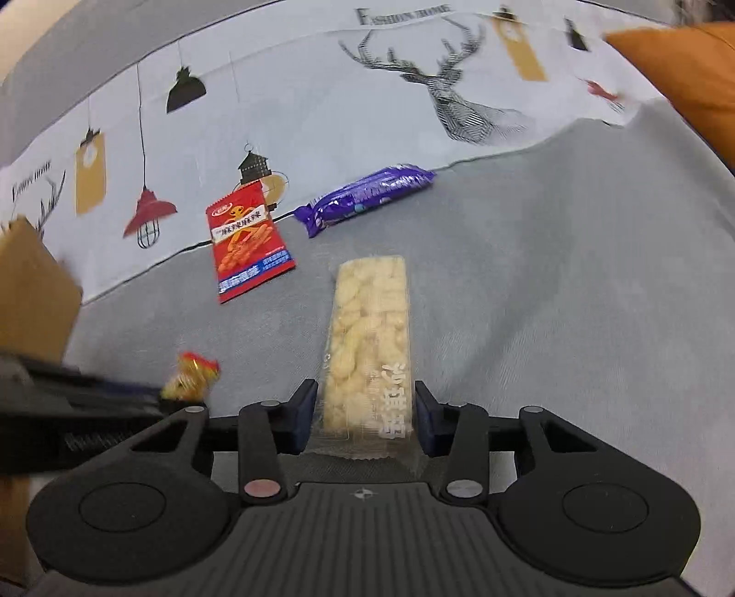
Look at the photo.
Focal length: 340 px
Q: how big is the purple packet located at (367,190) lengthwise
A: 11.0 centimetres
Q: Of the printed sheet located at (322,106) and the purple packet located at (367,190), which is a longer way from the camera?
A: the printed sheet
Q: Looking at this photo, what's the depth of the red snack packet located at (246,245)?
A: 26.3 centimetres
